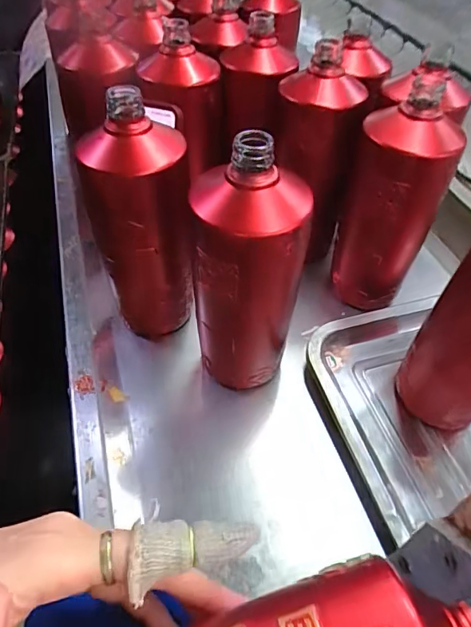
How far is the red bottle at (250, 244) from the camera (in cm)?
34.8
